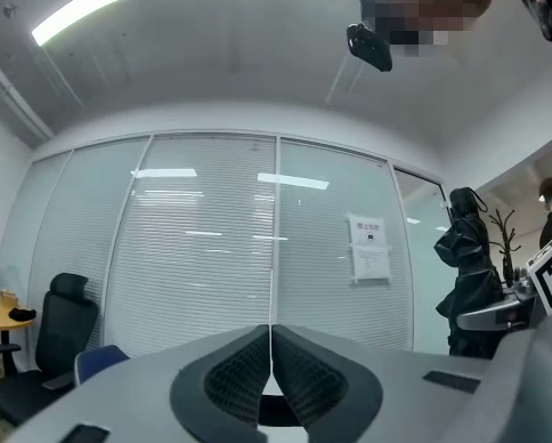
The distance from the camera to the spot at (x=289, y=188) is 46 inches.
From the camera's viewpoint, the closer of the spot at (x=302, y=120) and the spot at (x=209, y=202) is the spot at (x=209, y=202).
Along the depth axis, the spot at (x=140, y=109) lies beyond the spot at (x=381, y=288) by 12 inches.
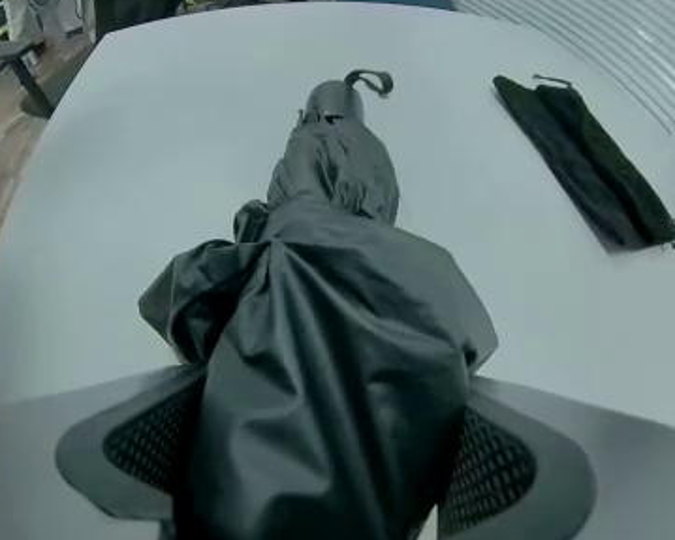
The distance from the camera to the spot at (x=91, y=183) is 7 inches.
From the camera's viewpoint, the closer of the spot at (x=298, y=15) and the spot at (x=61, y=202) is the spot at (x=61, y=202).
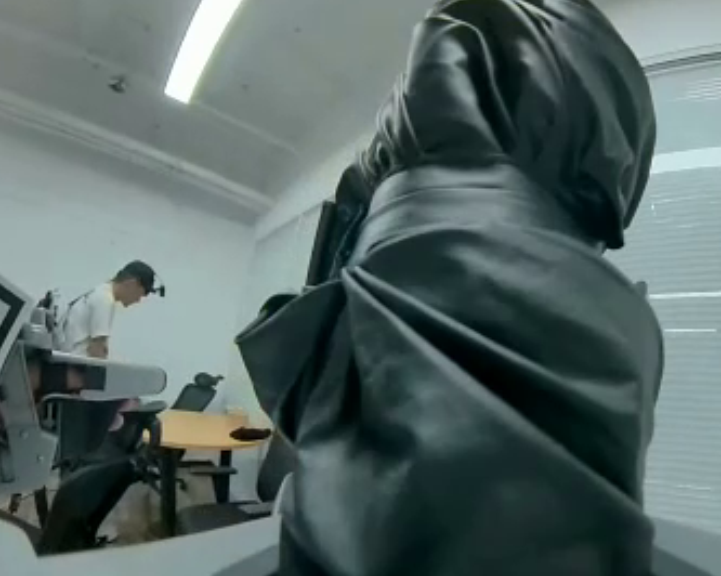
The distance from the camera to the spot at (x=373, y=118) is 87 inches.
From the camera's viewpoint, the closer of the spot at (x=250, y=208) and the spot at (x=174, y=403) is the spot at (x=174, y=403).
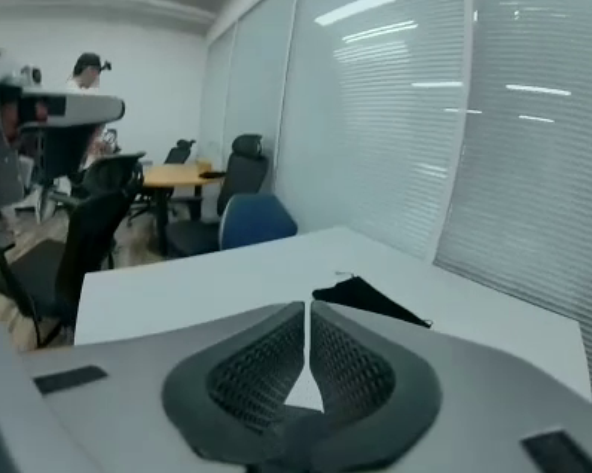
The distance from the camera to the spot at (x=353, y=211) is 39 inches.
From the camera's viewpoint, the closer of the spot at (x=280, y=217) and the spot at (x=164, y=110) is the spot at (x=280, y=217).
